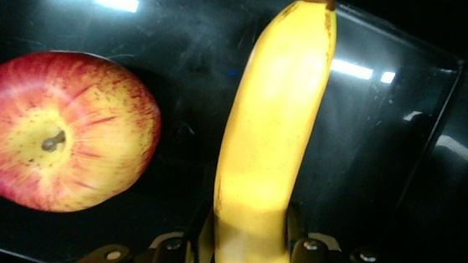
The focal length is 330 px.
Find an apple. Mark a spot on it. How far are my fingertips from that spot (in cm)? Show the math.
Where the fingertips would meet: pixel (250, 232), depth ≈ 16.4 cm
Apple: pixel (71, 131), depth ≈ 12.5 cm
Ahead = object depth − fingertip depth = 12.5 − 16.4 = -3.9 cm
Right of the fingertips ≈ -6.7 cm
Down from the fingertips ≈ -5.4 cm
Total distance = √(ahead² + right² + down²) = √((-3.9)² + (-6.7)² + (-5.4)²) = 9.4 cm
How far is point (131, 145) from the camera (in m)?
0.136
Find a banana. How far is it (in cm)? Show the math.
Position in the image: (268, 156)
Opposite edges: (222, 137), (303, 155)
Apparent span = √((303 − 222)² + (155 − 137)²) = 83 px
True span ≈ 3.5 cm
Distance = focal length × true span / apparent span = 330 × 3.5 / 83 = 13.9 cm
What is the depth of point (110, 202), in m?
0.199
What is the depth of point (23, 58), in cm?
12.8
